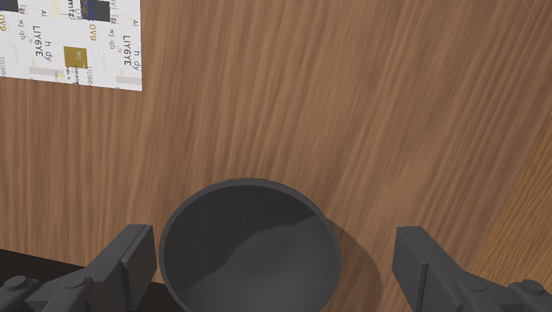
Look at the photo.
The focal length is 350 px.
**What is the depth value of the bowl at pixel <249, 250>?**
around 23.9 cm

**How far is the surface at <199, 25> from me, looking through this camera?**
around 19.8 cm

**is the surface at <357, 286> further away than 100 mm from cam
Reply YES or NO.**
YES

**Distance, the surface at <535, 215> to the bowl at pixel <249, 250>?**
around 134.7 cm

